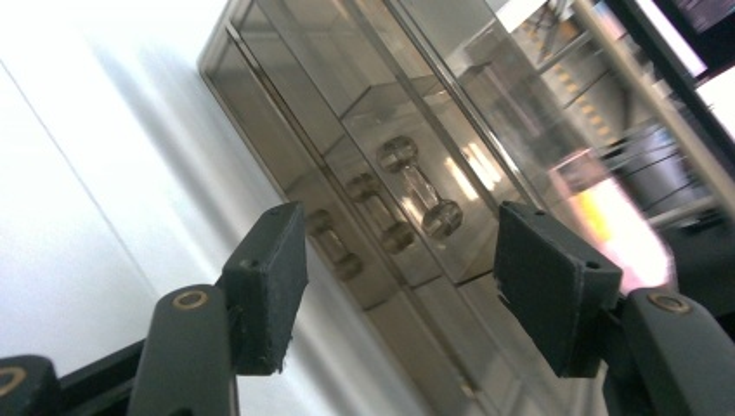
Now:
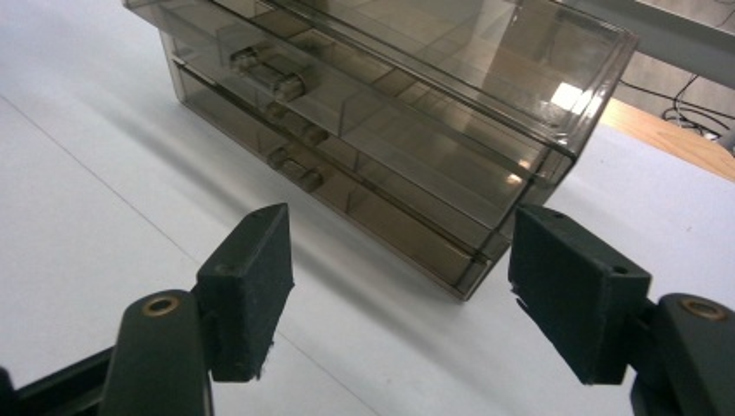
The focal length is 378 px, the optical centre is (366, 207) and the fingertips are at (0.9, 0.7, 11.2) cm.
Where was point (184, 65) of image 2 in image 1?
[239, 42]
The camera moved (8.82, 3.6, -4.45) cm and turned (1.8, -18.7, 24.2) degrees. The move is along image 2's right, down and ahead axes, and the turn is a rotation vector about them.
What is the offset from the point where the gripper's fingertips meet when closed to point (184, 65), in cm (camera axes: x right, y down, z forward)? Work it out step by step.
Match in image 1: (239, 42)
Lens distortion: small
With the camera's turn undone = (239, 42) rotated by (-1.8, 18.7, -24.2) degrees = (316, 104)
Parallax in x = 316 - 184 = 132 px
Pixels from centre = 316 - 366 = -50 px
Depth = (focal length * move right - pixels from centre * move ahead) / parallax = (378 * 8.82 - (-50) * (-4.45)) / 132 = (3333.96 - 222.5) / 132 = 3111.46 / 132 = 23.6 cm
Right of the camera: about -11.5 cm
Down from the camera: about -9.0 cm
Offset = (right, down, depth) - fingertips = (-11.5, -9.0, 23.6) - (0.9, 0.7, 11.2) = (-12.4, -9.7, 12.4) cm
Between the fingers? no
